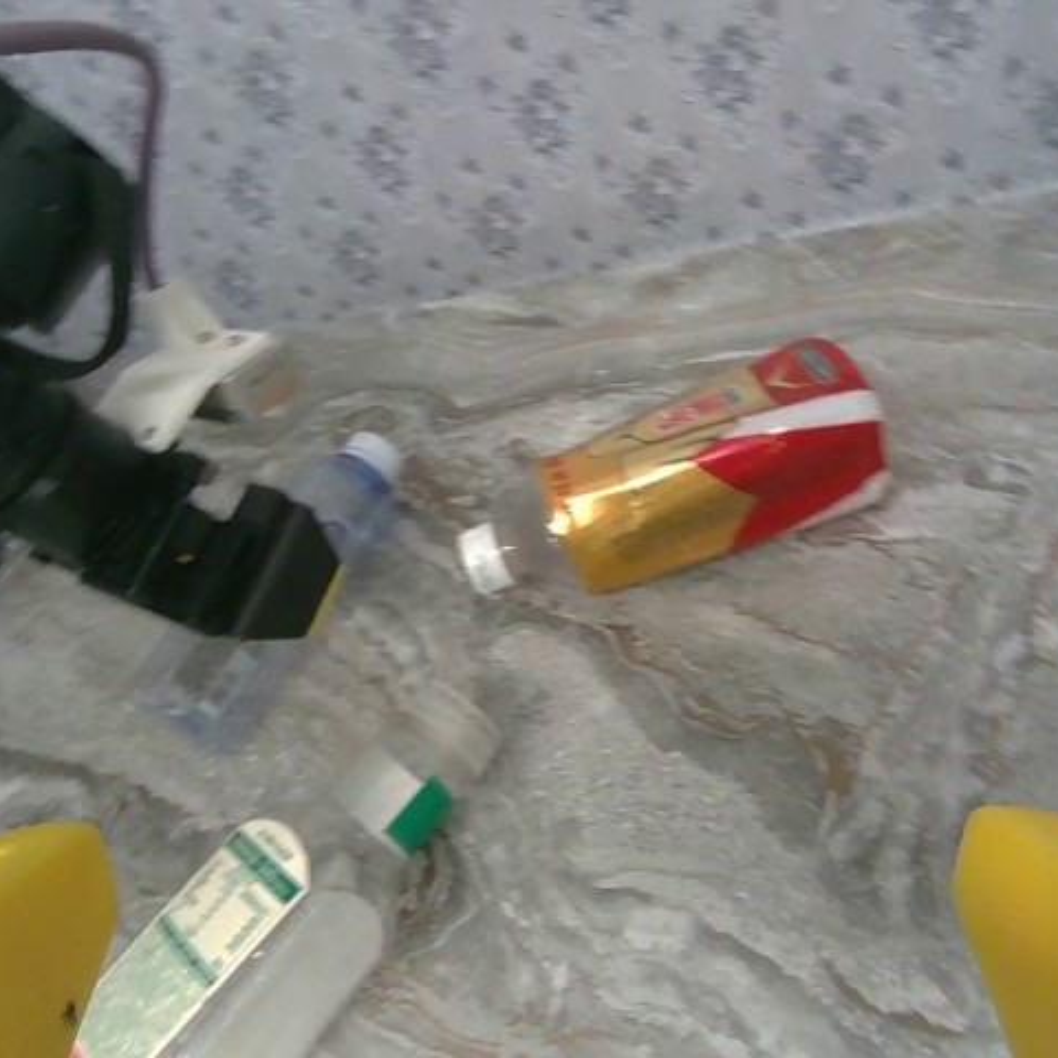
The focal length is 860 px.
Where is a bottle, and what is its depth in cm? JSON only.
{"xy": [265, 946], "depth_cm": 26.9}
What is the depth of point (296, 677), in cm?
42.8
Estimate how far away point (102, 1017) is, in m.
0.267
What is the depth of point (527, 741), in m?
0.358
